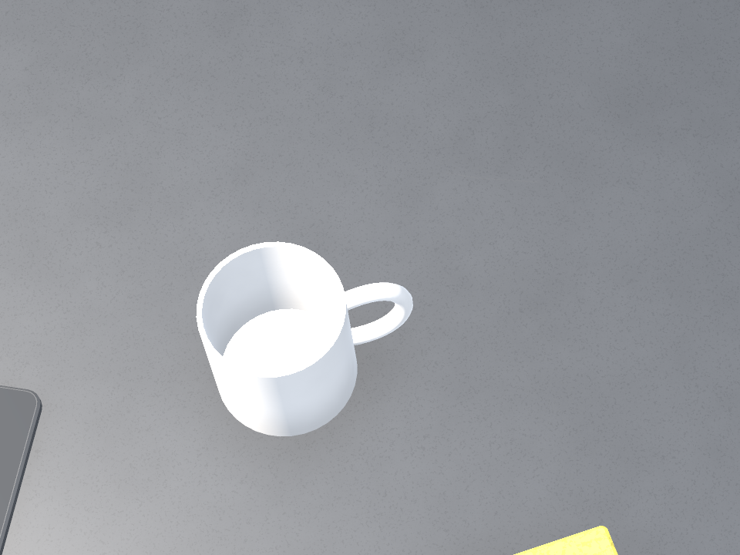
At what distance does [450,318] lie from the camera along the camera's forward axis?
47.22 inches

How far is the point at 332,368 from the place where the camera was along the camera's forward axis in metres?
1.126

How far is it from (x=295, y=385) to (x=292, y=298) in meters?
0.090

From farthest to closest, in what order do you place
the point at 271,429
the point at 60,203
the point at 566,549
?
the point at 60,203 → the point at 271,429 → the point at 566,549

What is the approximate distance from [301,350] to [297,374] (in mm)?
90

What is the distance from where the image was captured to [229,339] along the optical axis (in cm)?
119.6

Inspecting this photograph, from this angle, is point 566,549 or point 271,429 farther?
point 271,429

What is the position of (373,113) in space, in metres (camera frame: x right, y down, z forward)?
(0.002, -0.099, 1.264)

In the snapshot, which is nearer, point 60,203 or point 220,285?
point 220,285

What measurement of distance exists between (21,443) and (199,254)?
0.502 ft

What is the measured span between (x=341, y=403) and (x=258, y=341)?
0.063 meters

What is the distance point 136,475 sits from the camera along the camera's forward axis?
3.836 feet

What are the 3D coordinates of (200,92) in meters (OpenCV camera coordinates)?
(-0.104, -0.113, 1.279)

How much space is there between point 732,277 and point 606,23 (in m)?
0.187

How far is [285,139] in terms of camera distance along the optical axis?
126.0 cm

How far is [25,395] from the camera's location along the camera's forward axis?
118.7cm

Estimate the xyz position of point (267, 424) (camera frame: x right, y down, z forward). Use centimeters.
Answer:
(-5.7, 8.1, 116.0)

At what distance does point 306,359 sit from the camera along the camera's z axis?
1190 millimetres

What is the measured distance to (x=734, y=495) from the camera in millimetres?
1141

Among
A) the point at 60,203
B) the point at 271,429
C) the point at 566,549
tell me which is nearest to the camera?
the point at 566,549

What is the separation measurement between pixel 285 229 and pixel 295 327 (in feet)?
0.218

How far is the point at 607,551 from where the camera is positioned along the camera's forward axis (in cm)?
109.3
